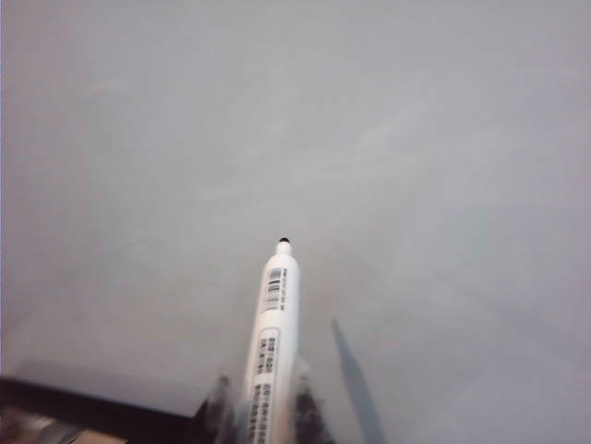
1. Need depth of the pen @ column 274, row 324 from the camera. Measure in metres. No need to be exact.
approx. 0.13 m
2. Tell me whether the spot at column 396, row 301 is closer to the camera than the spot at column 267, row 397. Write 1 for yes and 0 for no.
0
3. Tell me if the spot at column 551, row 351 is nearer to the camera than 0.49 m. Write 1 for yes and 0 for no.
1
